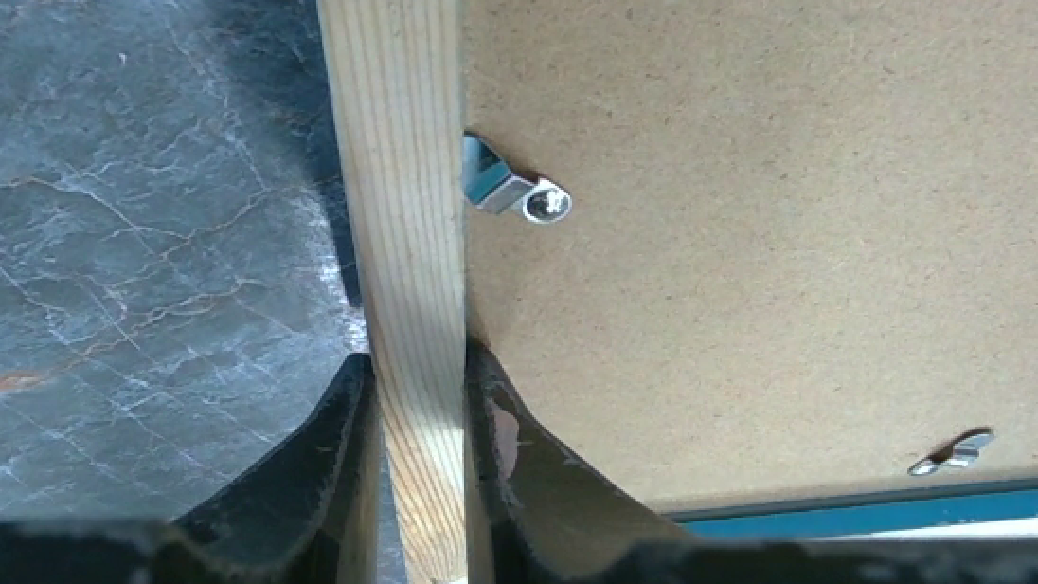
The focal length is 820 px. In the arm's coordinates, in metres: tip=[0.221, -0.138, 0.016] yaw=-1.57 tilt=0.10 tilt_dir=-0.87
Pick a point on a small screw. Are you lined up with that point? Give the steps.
Small screw: at (552, 201)
Where the gripper would land: (422, 368)
Error right in the image ~ 0.020 m
Error up in the image ~ 0.037 m
Image right, in the arm's axes = (cos(yaw), sin(yaw)) = (cos(-1.57), sin(-1.57)) = (0.001, -1.000)
Image up, in the arm's axes = (-sin(yaw), cos(yaw)) = (1.000, 0.001)
Move = error right * image right + error up * image up = 0.020 * (0.001, -1.000) + 0.037 * (1.000, 0.001) = (0.037, -0.020) m
Goal = tip + move = (0.221, -0.138) + (0.037, -0.020) = (0.258, -0.158) m
Length of the move = sqrt(0.037**2 + (-0.020)**2) = 0.042 m
Lined up (within 0.02 m)? 0.042 >= 0.02, so no
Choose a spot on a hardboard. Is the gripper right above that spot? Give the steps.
Hardboard: at (847, 25)
Where the gripper would land: (422, 368)
Error right in the image ~ 0.056 m
Error up in the image ~ 0.066 m
Image right, in the arm's axes = (cos(yaw), sin(yaw)) = (cos(-1.57), sin(-1.57)) = (0.001, -1.000)
Image up, in the arm's axes = (-sin(yaw), cos(yaw)) = (1.000, 0.001)
Move = error right * image right + error up * image up = 0.056 * (0.001, -1.000) + 0.066 * (1.000, 0.001) = (0.066, -0.056) m
Goal = tip + move = (0.221, -0.138) + (0.066, -0.056) = (0.287, -0.194) m
Length of the move = sqrt(0.066**2 + (-0.056)**2) = 0.087 m
Lined up (within 0.02 m)? 0.087 >= 0.02, so no
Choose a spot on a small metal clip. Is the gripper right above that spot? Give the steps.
Small metal clip: at (959, 454)
Where the gripper would land: (422, 368)
Error right in the image ~ 0.128 m
Error up in the image ~ -0.050 m
Image right, in the arm's axes = (cos(yaw), sin(yaw)) = (cos(-1.57), sin(-1.57)) = (0.001, -1.000)
Image up, in the arm's axes = (-sin(yaw), cos(yaw)) = (1.000, 0.001)
Move = error right * image right + error up * image up = 0.128 * (0.001, -1.000) + (-0.050) * (1.000, 0.001) = (-0.050, -0.128) m
Goal = tip + move = (0.221, -0.138) + (-0.050, -0.128) = (0.171, -0.266) m
Length of the move = sqrt((-0.050)**2 + (-0.128)**2) = 0.137 m
Lined up (within 0.02 m)? 0.137 >= 0.02, so no
